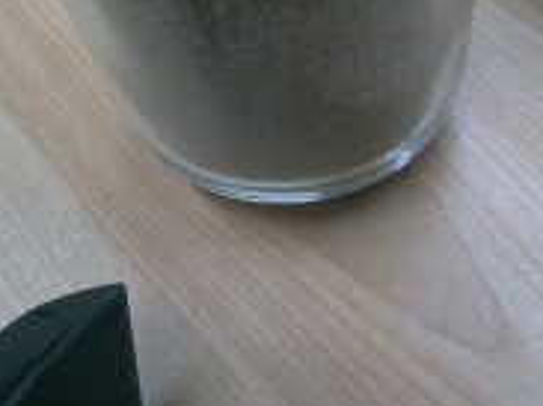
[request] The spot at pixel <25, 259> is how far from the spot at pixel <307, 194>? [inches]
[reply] It's about 2.6 inches.
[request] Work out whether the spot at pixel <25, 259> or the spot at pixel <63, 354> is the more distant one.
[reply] Probably the spot at pixel <25, 259>.
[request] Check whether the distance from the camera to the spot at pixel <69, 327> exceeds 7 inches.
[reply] nope
